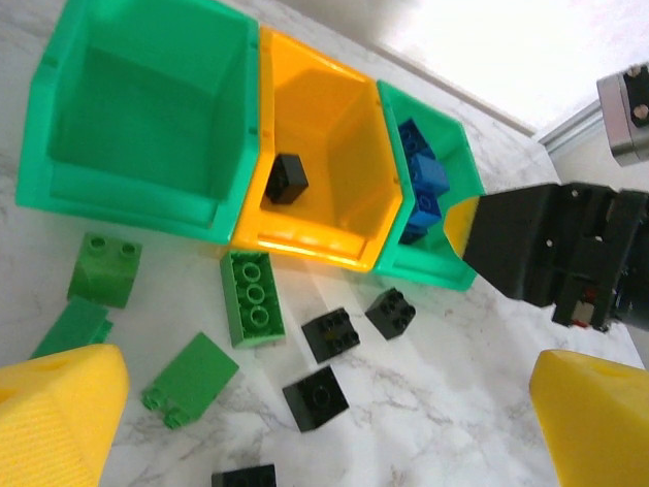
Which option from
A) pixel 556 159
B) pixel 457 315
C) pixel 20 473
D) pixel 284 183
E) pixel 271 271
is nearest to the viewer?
pixel 20 473

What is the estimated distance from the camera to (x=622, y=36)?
2.090 feet

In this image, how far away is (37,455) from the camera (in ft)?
0.226

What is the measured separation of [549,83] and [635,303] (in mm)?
665

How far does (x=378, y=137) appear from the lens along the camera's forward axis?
0.350 meters

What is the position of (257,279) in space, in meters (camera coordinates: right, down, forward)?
(-0.047, 0.025, 0.281)

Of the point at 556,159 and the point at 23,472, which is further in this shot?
the point at 556,159

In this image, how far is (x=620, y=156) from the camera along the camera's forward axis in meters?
0.198

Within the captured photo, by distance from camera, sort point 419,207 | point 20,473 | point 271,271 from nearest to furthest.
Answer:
point 20,473
point 271,271
point 419,207

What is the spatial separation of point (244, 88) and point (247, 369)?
19.4cm

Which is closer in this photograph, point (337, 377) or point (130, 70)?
point (337, 377)

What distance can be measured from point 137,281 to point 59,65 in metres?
0.128

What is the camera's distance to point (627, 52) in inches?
26.17

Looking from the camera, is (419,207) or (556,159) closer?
(419,207)

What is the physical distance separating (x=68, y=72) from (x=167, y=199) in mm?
91

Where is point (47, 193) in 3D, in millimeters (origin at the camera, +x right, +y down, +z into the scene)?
(-151, -27, 218)

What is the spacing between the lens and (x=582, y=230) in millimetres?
185

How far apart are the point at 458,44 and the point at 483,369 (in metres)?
0.487

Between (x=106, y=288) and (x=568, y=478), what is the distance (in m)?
0.230

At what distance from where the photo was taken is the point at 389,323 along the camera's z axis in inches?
13.23

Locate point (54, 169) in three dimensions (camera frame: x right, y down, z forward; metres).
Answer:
(-0.145, -0.040, 0.215)

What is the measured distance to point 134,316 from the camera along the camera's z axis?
0.813 feet

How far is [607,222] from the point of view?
7.27 inches
